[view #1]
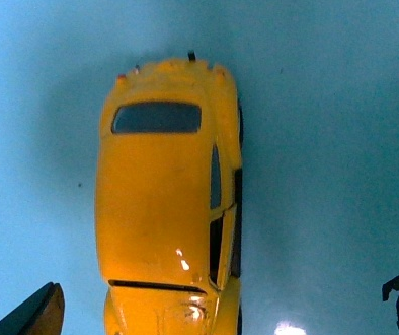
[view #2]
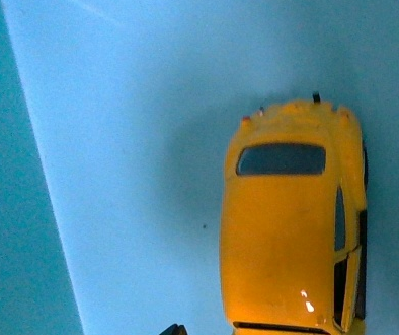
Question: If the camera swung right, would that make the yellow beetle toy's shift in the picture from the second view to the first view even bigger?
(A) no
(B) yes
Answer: (B)

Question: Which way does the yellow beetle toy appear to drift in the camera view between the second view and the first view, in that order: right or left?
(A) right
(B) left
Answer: (B)

